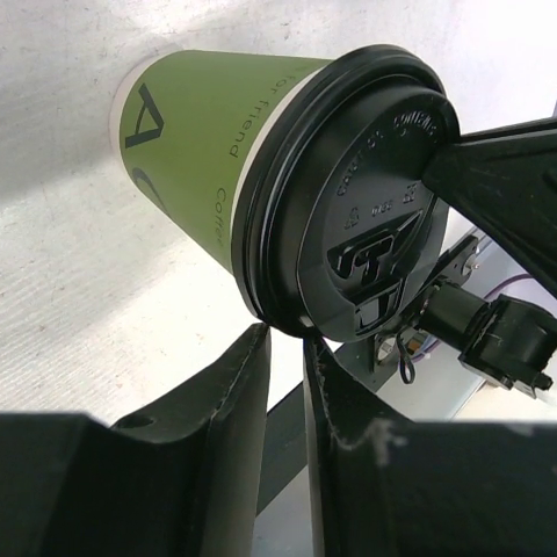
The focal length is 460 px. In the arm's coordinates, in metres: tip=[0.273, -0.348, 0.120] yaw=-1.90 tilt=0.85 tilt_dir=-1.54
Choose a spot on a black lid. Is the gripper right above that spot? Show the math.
Black lid: at (338, 240)
Going straight down, the gripper lands at: (126, 228)
Offset right in the image ≈ 0.008 m
Offset up in the image ≈ 0.039 m, ignoring height (the point only appears below the landing spot because of the viewpoint)
Image right, in the arm's axes = (cos(yaw), sin(yaw)) = (cos(-1.90), sin(-1.90)) = (-0.323, -0.946)
Image up, in the arm's axes = (-sin(yaw), cos(yaw)) = (0.946, -0.323)
Move = offset right * image right + offset up * image up = 0.008 * (-0.323, -0.946) + 0.039 * (0.946, -0.323) = (0.034, -0.020) m
Goal = tip + move = (0.273, -0.348) + (0.034, -0.020) = (0.307, -0.368) m
Length of the move = sqrt(0.034^2 + (-0.020)^2) = 0.039 m
Lined up (within 0.02 m)? 0.039 >= 0.02, so no
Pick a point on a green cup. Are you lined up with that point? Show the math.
Green cup: at (286, 161)
Going straight down, the gripper lands at: (126, 228)
Offset right in the image ≈ -0.003 m
Offset up in the image ≈ 0.061 m
Image right, in the arm's axes = (cos(yaw), sin(yaw)) = (cos(-1.90), sin(-1.90)) = (-0.323, -0.946)
Image up, in the arm's axes = (-sin(yaw), cos(yaw)) = (0.946, -0.323)
Move = offset right * image right + offset up * image up = -0.003 * (-0.323, -0.946) + 0.061 * (0.946, -0.323) = (0.059, -0.017) m
Goal = tip + move = (0.273, -0.348) + (0.059, -0.017) = (0.332, -0.365) m
Length of the move = sqrt(0.059^2 + (-0.017)^2) = 0.061 m
Lined up (within 0.02 m)? 0.061 >= 0.02, so no
